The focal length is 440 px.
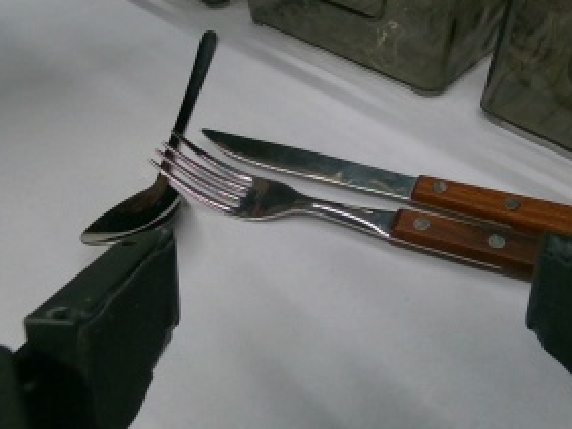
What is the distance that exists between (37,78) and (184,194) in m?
0.161

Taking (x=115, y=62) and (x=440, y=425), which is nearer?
(x=440, y=425)

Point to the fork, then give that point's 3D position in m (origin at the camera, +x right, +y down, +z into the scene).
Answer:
(326,212), at (0.017, -0.001, 0.178)

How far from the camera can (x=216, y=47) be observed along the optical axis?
0.926ft

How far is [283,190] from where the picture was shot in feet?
0.620

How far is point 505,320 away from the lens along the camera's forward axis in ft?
0.466

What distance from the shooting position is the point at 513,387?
0.422 feet

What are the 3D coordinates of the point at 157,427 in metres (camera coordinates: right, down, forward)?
(-0.039, 0.066, 0.136)

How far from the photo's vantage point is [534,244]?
5.87 inches

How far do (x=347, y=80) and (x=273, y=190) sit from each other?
0.090 m

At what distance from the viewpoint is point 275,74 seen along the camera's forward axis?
25.4 centimetres

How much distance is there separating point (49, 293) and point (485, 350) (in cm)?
16.0

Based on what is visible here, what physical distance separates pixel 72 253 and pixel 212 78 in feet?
0.423

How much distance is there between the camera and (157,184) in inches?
7.84

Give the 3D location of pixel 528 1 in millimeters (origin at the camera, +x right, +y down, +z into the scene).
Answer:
(91, -80, 161)

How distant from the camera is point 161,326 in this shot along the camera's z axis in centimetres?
8.7

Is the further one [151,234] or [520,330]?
[520,330]

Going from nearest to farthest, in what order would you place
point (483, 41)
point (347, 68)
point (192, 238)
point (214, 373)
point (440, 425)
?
point (440, 425) → point (214, 373) → point (192, 238) → point (483, 41) → point (347, 68)
